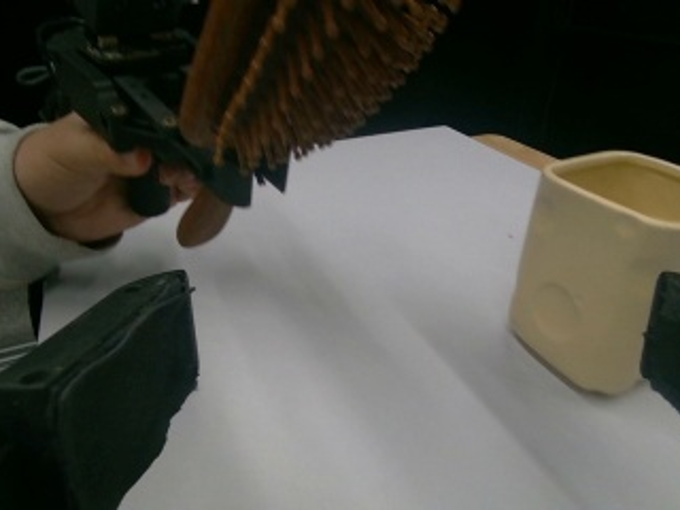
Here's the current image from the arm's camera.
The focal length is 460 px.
Q1. How far off is the cup located at [619, 264] from whoever took this picture? A rough figure will do. Answer in a sentence.
A1. The range from the camera to the cup located at [619, 264] is 20 cm.

Q2. Looking at this photo, is the point at [508, 379] or the point at [251, 132] farther from where the picture was taken? Answer in a sentence.
A2. For the point at [508, 379] versus the point at [251, 132], the deeper object is the point at [508, 379].

Q3. Depth of the point at [383, 419] from the viewer? A rough figure will do. Answer in a sentence.
A3. From the look of it, the point at [383, 419] is 24 cm from the camera.

Q4. In this photo, does the point at [349, 294] lie less than 20 cm from the point the shot was taken from? Answer yes or no.
A4. no

Q5. distance the point at [434, 228] and the cup located at [619, 264]
A rough figure will do. Answer in a sentence.
A5. The point at [434, 228] and the cup located at [619, 264] sit about 22 cm from each other.

Q6. Give me the direct distance from the point at [349, 294] to the point at [383, 419]. A rough figure will do. Answer in a sentence.
A6. The point at [349, 294] and the point at [383, 419] are 11 cm apart.

Q7. Need depth of the point at [434, 228] from the camera. A rough figure will do. Answer in a sentence.
A7. Relative to the camera, the point at [434, 228] sits at a depth of 41 cm.

Q8. If you stretched a string from the point at [117, 481] straight to the point at [508, 379], how long would it be? A rough figure will do. Answer in a sentence.
A8. The estimated distance from the point at [508, 379] to the point at [117, 481] is 23 cm.

